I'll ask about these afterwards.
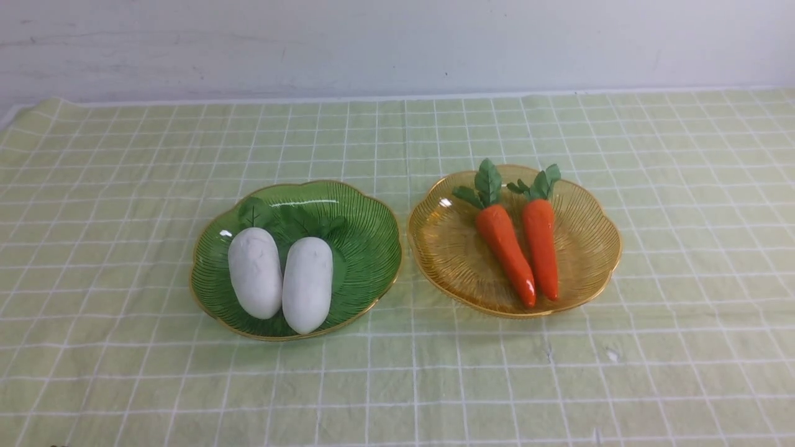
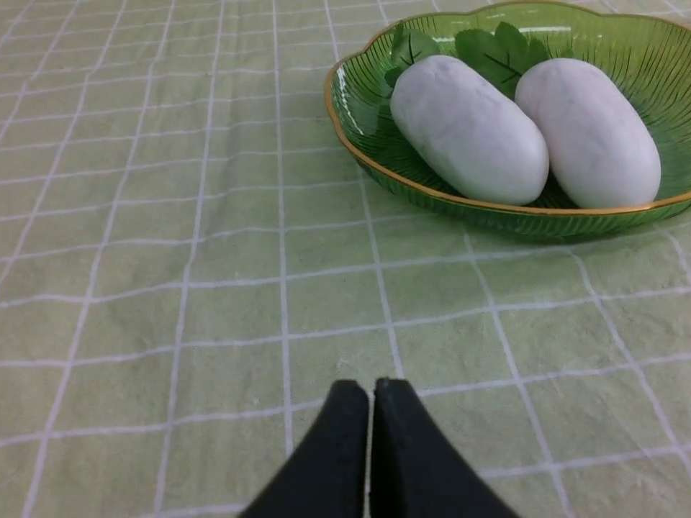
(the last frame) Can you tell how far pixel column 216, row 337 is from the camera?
0.296m
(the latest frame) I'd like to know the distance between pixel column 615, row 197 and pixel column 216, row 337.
0.200m
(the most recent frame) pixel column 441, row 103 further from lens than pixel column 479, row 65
nope
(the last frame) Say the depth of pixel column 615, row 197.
0.313m
